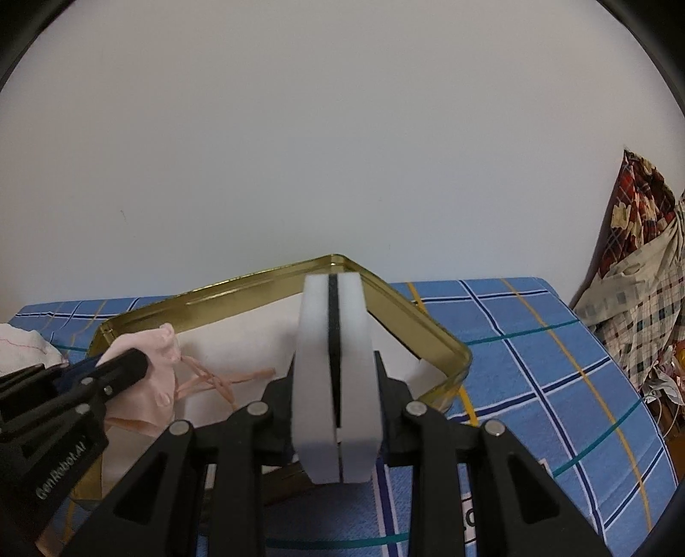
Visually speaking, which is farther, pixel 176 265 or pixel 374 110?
pixel 176 265

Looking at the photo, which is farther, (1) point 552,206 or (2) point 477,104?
(1) point 552,206

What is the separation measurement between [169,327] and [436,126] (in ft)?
1.036

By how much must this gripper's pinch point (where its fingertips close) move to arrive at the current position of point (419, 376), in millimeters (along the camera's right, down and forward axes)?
(65, 31, 65)

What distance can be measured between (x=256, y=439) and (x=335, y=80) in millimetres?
296

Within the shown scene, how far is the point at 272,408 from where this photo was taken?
0.078 metres

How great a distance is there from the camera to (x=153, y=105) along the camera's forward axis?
188 millimetres

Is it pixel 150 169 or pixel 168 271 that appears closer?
pixel 150 169

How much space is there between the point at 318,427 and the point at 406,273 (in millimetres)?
285

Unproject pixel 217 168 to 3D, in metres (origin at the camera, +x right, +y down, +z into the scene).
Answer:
(-0.130, -0.136, 0.243)

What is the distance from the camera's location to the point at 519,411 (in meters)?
0.157

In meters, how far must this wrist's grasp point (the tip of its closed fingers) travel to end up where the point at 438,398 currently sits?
0.067

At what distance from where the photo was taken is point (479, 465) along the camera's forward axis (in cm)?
5.7

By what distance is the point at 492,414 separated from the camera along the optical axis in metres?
0.161

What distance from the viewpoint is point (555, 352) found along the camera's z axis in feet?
0.669

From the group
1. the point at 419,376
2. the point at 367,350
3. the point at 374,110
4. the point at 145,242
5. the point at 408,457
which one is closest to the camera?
the point at 408,457

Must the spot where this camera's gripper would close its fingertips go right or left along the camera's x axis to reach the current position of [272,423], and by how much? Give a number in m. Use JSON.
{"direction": "left", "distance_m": 0.021}

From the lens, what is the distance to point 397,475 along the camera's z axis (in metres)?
0.131

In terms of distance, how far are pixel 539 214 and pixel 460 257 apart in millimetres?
156

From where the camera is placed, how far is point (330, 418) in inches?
2.68

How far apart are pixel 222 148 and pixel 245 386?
0.784 feet

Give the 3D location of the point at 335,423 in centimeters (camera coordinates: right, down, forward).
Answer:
(0.0, 3.8, 7.0)

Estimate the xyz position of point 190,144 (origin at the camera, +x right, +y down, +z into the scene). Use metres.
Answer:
(-0.162, -0.164, 0.224)

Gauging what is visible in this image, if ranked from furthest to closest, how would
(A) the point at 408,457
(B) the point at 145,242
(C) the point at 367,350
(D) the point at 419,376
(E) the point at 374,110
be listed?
1. (B) the point at 145,242
2. (E) the point at 374,110
3. (D) the point at 419,376
4. (C) the point at 367,350
5. (A) the point at 408,457

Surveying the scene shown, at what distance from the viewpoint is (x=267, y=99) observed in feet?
0.688

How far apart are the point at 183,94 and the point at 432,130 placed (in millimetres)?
282

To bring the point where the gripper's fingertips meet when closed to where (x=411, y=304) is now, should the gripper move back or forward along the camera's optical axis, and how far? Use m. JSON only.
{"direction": "forward", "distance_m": 0.081}
